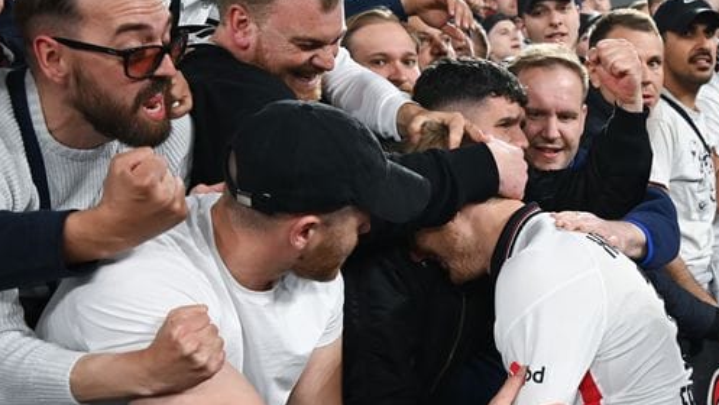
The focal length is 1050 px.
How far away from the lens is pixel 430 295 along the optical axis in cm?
256

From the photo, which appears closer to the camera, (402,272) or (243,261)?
(243,261)

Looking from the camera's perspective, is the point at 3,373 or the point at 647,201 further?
the point at 647,201

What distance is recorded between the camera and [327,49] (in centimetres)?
261

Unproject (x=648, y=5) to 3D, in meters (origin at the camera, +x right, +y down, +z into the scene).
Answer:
(1.55, -1.06, 5.67)

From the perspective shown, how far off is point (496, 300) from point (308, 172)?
1.99ft

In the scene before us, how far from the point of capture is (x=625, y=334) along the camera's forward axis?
2.37 meters

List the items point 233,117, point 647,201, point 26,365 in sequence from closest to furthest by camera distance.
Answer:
point 26,365
point 233,117
point 647,201

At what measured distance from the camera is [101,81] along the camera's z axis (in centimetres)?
204

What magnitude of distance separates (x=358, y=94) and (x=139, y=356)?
1.50 metres

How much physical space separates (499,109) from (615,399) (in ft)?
2.77

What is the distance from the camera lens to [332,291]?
2.26 m

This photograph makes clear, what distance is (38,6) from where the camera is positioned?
205 cm

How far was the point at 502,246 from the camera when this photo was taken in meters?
2.42

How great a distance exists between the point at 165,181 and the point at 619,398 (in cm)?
129

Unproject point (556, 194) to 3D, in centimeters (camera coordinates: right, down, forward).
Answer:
(57, -2, 304)

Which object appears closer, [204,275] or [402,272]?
[204,275]

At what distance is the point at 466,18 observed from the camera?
3.22 m

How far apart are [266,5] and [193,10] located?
1.79ft

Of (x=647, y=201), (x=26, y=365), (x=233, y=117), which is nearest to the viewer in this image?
(x=26, y=365)

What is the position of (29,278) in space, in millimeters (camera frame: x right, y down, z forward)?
(-542, 125, 1708)

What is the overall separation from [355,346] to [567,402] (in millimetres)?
511

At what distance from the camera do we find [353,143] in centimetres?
203
